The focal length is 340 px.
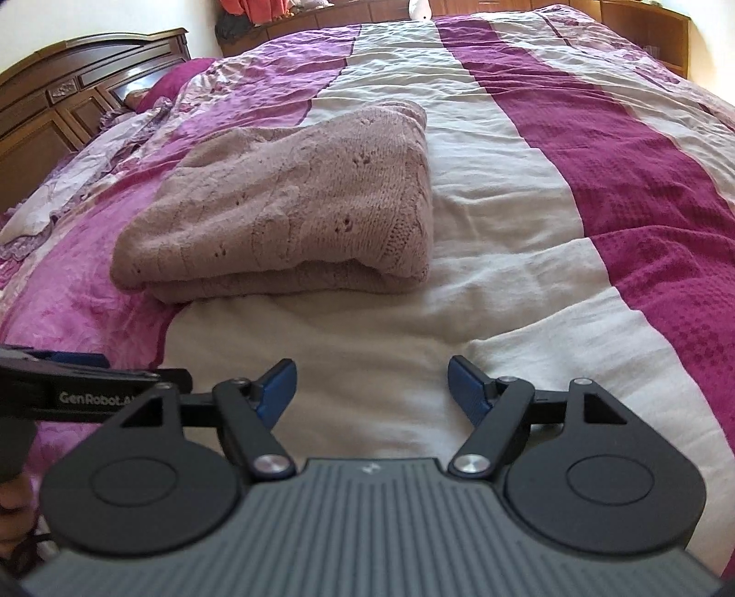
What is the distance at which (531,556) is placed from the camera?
0.033 m

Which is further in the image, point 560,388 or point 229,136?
point 229,136

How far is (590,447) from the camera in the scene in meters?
0.053

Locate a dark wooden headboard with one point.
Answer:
(69,106)

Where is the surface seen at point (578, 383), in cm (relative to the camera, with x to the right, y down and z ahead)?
(5.9, 2.9, 8.2)

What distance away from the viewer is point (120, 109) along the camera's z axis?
105.7cm

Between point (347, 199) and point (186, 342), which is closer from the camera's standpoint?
point (347, 199)

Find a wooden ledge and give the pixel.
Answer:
(643, 27)

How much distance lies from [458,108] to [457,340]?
330 millimetres

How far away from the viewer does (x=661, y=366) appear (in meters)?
0.102

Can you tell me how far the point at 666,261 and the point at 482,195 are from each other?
0.131 meters

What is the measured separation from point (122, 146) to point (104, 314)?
833 mm

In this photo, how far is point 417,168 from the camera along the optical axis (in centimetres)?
18.8

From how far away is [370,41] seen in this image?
0.926 meters

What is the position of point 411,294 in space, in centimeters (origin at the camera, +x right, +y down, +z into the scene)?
(2.0, 0.6, 18.0)

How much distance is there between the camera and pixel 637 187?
0.193 meters

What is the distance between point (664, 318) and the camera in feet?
0.383

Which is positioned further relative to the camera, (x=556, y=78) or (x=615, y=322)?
(x=556, y=78)

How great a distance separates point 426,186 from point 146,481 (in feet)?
0.603
